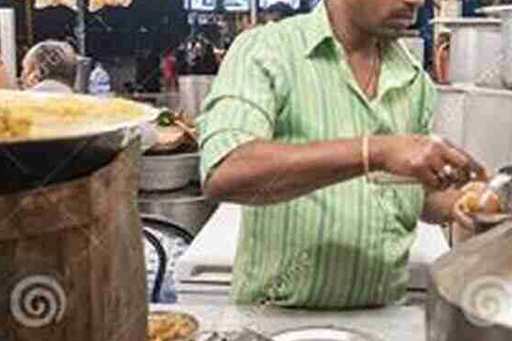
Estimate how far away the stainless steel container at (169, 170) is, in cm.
307.8
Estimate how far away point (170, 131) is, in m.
3.30
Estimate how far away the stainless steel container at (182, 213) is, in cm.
299.8
